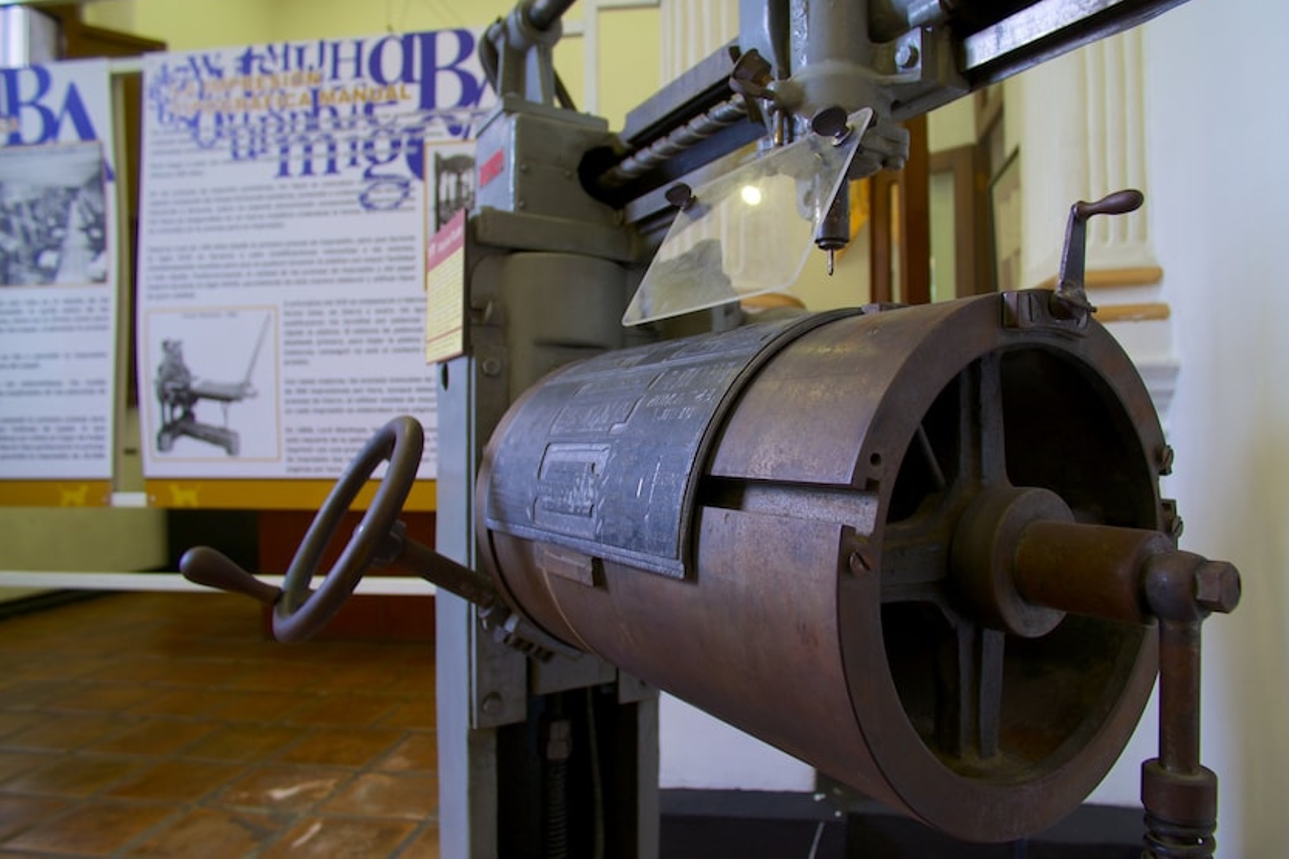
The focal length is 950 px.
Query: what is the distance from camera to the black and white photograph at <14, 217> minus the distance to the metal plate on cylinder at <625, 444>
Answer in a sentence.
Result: The extra depth of the black and white photograph at <14, 217> over the metal plate on cylinder at <625, 444> is 1.31 metres.
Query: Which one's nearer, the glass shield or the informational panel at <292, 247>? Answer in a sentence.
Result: In the depth comparison of the glass shield and the informational panel at <292, 247>, the closer one is the glass shield.
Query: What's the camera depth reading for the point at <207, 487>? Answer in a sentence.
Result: The distance from the camera to the point at <207, 487> is 1.90 metres.
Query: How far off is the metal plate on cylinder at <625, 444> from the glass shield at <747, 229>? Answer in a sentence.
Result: Between the glass shield at <747, 229> and the metal plate on cylinder at <625, 444>, the distance is 0.21 metres.
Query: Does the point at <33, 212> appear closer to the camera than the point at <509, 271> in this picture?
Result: nope
